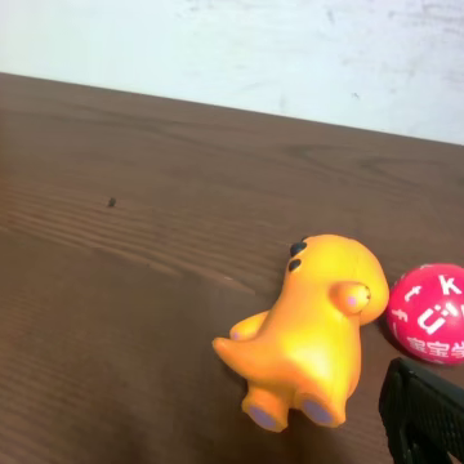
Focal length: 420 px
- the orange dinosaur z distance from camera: 21.0 centimetres
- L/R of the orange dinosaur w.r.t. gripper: right
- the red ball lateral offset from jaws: 15.8 centimetres right
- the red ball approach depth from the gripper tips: 12.8 centimetres
